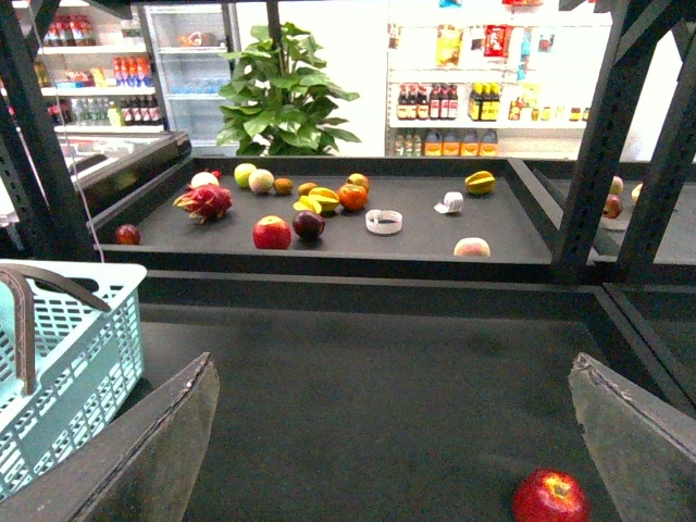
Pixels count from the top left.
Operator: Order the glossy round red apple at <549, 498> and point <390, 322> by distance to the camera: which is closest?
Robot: In the depth comparison of the glossy round red apple at <549, 498> and point <390, 322>, the closer one is the glossy round red apple at <549, 498>.
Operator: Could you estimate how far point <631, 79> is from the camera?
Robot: Point <631, 79> appears at a camera distance of 62.9 centimetres.
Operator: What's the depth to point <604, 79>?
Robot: The image puts point <604, 79> at a depth of 64.1 centimetres.
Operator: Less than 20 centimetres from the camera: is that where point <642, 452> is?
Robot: yep
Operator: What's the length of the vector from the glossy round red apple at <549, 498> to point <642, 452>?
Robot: distance from the glossy round red apple at <549, 498> to point <642, 452> is roughly 45.5 centimetres
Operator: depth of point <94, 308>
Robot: The distance from the camera to point <94, 308> is 52.5 centimetres.
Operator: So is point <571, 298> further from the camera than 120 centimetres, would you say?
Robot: nope
